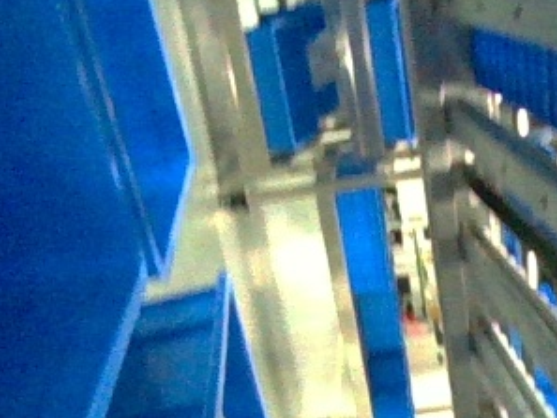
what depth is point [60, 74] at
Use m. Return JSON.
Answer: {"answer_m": 0.557}
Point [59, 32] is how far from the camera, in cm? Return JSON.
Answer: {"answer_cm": 54.3}
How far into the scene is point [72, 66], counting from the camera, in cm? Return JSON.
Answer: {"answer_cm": 55.2}
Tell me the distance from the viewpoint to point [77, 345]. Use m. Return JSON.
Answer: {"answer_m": 0.518}
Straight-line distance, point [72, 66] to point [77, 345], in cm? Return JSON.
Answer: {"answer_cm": 19.0}
